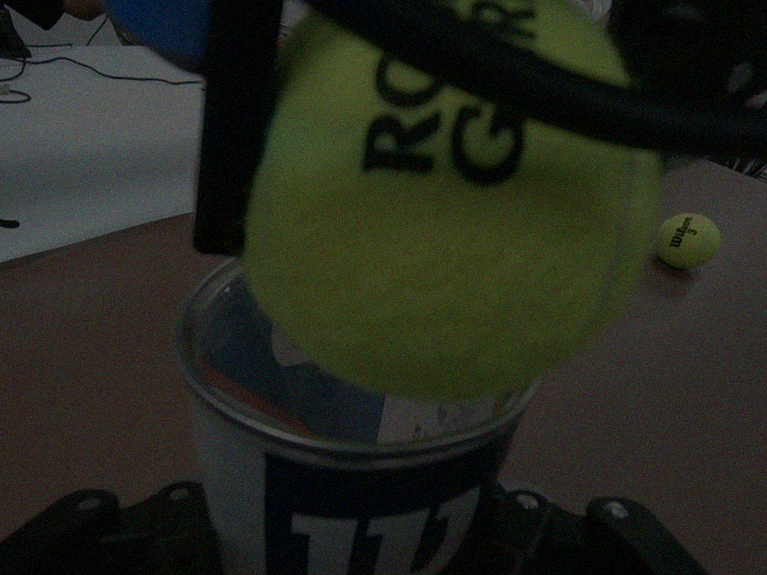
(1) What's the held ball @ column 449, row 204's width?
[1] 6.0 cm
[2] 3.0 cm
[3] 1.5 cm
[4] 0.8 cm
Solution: 1
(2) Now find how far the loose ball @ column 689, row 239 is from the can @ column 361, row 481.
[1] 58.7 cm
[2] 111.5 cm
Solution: 1
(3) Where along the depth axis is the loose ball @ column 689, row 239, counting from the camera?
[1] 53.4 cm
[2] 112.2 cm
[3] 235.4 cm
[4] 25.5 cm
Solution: 1
